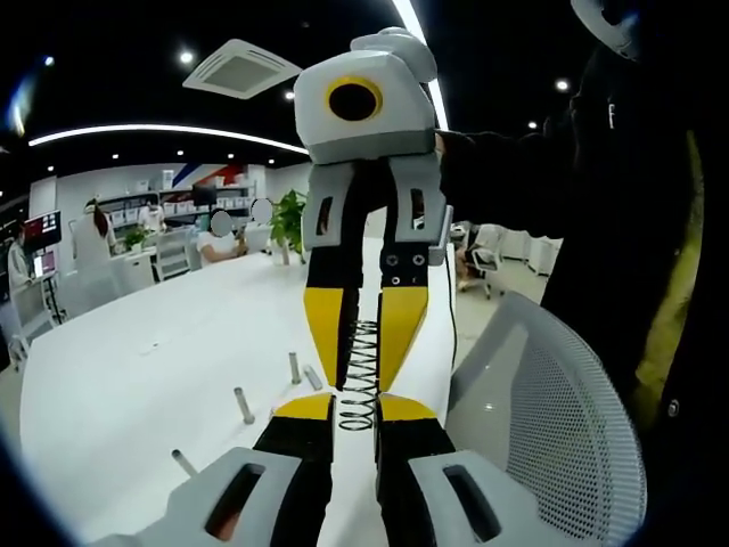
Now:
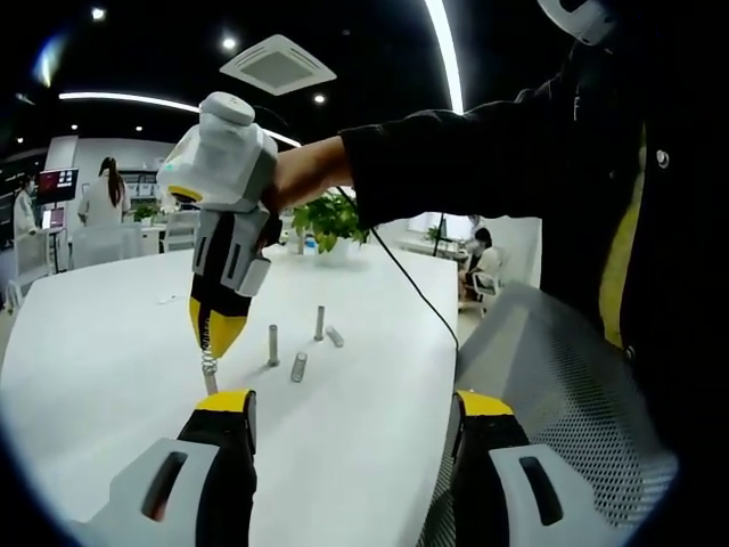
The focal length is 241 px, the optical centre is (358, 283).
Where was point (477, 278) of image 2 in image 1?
[477, 255]
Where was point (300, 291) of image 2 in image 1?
[282, 315]
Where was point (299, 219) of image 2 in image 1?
[277, 230]
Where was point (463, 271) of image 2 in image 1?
[461, 250]
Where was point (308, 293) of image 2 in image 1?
[290, 317]
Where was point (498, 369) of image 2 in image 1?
[495, 408]
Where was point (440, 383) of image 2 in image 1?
hidden
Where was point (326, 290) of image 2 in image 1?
hidden
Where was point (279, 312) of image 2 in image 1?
[258, 350]
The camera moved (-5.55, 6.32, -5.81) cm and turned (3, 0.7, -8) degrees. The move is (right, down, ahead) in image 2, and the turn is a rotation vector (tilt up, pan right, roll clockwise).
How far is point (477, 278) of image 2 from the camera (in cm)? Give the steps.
Match in image 1: (477, 255)
Lens distortion: too large to triangulate
Depth ≈ 290.2 cm
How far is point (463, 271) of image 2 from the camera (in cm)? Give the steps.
Match in image 1: (461, 250)
Lens distortion: too large to triangulate
Depth ≈ 316.1 cm
